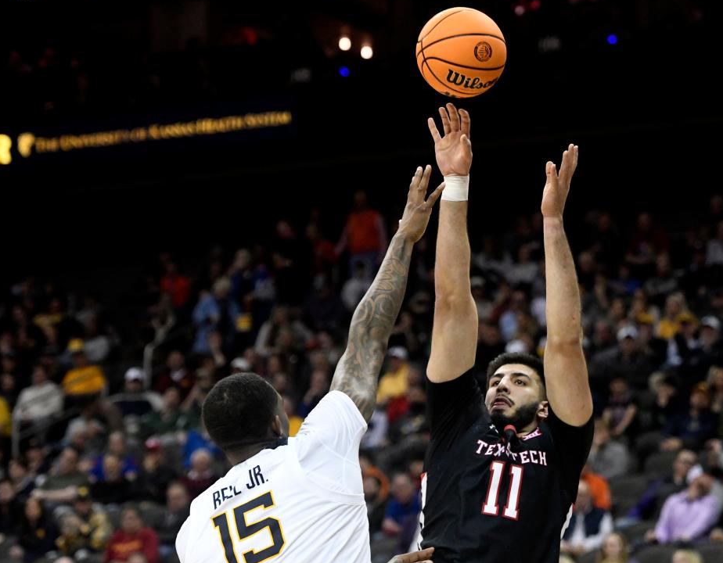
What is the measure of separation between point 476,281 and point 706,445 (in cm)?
544

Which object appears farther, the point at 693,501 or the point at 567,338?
the point at 693,501

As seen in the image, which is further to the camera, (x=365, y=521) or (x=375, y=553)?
(x=375, y=553)

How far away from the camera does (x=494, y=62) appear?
5.90 metres

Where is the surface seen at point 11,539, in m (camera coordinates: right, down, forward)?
(-4.29, 3.17, 14.74)

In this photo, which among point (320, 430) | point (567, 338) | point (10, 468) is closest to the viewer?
point (320, 430)

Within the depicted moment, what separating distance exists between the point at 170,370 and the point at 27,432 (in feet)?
7.49

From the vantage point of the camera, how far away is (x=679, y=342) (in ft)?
46.3

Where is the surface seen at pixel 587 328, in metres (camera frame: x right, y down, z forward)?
(2.87, 0.59, 15.34)

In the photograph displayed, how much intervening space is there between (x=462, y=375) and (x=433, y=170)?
15.2m

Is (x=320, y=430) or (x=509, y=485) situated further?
(x=509, y=485)

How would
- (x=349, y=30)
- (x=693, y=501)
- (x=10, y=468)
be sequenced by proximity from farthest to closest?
(x=349, y=30)
(x=10, y=468)
(x=693, y=501)

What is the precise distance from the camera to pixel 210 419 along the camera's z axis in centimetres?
406

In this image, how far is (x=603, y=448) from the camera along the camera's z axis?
497 inches

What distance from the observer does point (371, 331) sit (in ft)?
14.8

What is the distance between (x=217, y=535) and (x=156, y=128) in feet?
57.7

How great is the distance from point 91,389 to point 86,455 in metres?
2.27

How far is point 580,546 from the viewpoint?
11.4 meters

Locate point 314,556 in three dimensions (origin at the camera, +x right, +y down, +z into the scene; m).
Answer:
(-0.15, 0.89, 3.90)

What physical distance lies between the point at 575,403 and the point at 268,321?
1377cm

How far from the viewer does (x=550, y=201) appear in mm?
4950

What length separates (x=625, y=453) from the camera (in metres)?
12.6

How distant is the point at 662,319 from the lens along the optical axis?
15.1 meters
